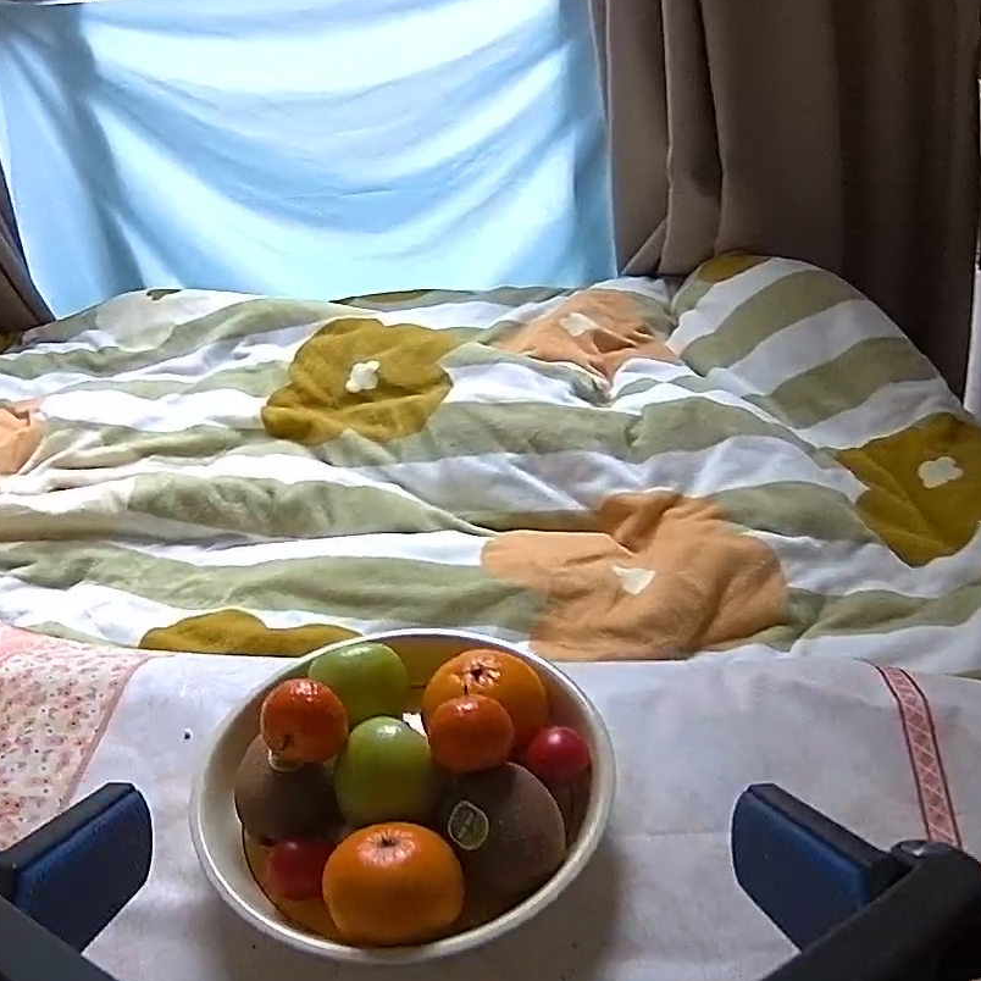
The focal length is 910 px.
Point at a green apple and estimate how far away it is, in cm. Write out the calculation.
Position in the image: (386, 768)
Opposite edges: (333, 775), (435, 768)
Size in the image = √((435 - 333)² + (775 - 768)²) = 102 px
Physical size ≈ 4.8 cm
Depth = focal length × physical size / size in the image = 910 × 4.8 / 102 = 42.8 cm
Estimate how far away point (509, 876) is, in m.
0.374
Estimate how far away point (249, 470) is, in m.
1.047
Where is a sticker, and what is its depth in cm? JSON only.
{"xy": [466, 826], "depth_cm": 38.5}
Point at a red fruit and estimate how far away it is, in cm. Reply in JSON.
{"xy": [559, 755], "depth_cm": 41.4}
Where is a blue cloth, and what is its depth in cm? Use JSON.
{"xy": [300, 145], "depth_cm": 151.9}
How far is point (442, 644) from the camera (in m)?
0.498
